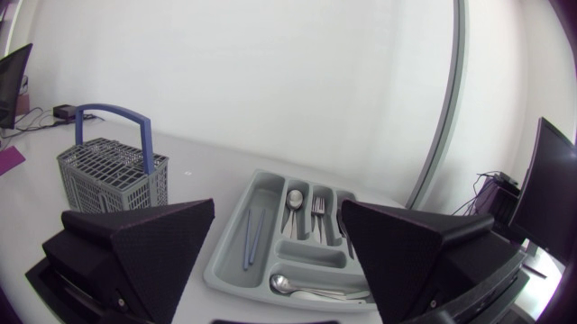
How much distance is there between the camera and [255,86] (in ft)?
2.454

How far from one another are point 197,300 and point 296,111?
27.15 inches

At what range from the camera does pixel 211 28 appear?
0.674m

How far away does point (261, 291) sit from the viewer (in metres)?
0.231

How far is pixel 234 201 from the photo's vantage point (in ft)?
1.594

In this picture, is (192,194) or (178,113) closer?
(192,194)

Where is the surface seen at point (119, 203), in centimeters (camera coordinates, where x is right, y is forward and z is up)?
(-22.9, 21.9, -7.4)

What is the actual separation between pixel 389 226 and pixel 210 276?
262 mm

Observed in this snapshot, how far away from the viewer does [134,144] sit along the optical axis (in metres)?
0.631

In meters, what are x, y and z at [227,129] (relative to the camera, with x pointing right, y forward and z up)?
(-0.210, 0.800, 0.091)

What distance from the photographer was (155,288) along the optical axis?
48mm

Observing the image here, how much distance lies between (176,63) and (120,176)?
65.0 centimetres

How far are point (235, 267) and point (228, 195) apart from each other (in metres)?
0.228

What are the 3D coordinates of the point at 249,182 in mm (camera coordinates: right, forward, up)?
(-73, 479, -72)

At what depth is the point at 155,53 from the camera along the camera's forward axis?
2.293 feet

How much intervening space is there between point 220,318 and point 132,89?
0.967 meters

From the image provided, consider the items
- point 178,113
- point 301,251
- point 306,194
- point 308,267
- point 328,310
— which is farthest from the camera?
point 178,113

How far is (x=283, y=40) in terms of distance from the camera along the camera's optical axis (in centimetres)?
69.0

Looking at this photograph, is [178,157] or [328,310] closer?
[328,310]

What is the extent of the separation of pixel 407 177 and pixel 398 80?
0.460 metres

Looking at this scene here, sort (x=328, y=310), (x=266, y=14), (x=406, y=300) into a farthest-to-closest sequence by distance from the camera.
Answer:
(x=266, y=14)
(x=328, y=310)
(x=406, y=300)

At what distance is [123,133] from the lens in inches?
27.18

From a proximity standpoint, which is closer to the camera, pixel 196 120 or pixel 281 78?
pixel 281 78
